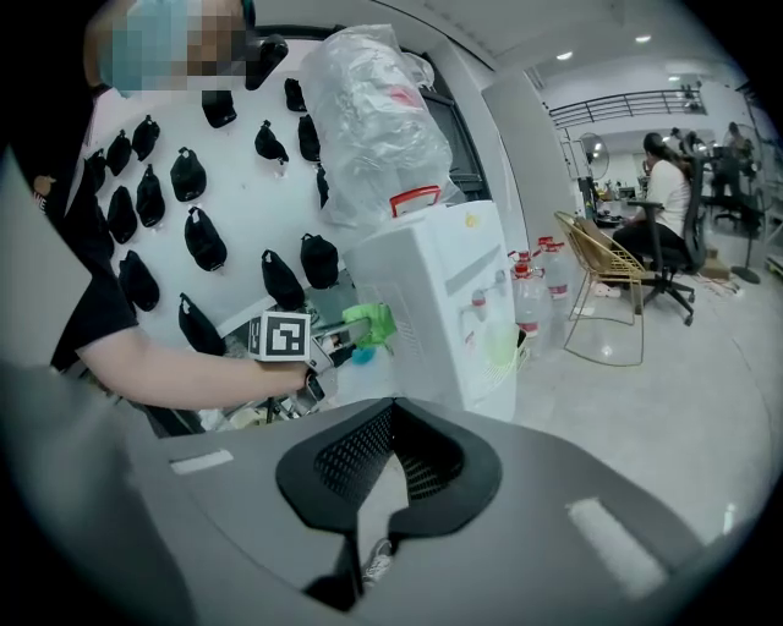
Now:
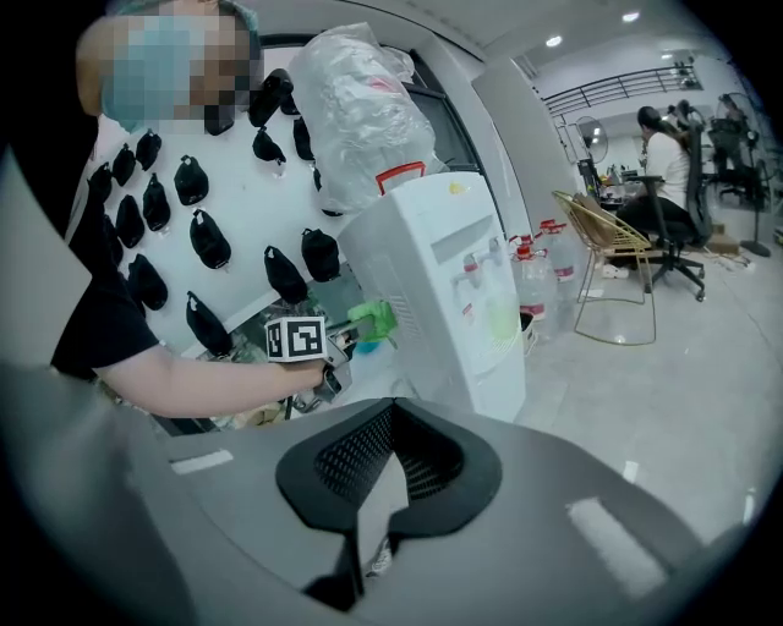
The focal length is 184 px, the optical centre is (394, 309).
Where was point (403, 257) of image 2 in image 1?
[414, 289]
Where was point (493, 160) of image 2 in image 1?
[497, 173]
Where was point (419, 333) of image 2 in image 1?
[421, 357]
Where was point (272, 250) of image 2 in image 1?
[270, 254]
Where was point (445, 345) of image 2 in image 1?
[448, 373]
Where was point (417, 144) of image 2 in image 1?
[435, 166]
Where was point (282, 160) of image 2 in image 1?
[284, 160]
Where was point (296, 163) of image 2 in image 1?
[299, 163]
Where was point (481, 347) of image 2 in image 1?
[479, 372]
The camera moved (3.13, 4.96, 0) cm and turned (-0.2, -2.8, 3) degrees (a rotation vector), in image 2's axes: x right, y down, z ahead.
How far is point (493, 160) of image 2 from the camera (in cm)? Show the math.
Same point in image 1: (497, 173)
Lens distortion: too large to triangulate
Depth by eye ≈ 118.9 cm
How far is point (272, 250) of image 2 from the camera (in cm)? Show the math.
Same point in image 1: (270, 254)
Lens distortion: too large to triangulate
Depth by eye ≈ 68.6 cm
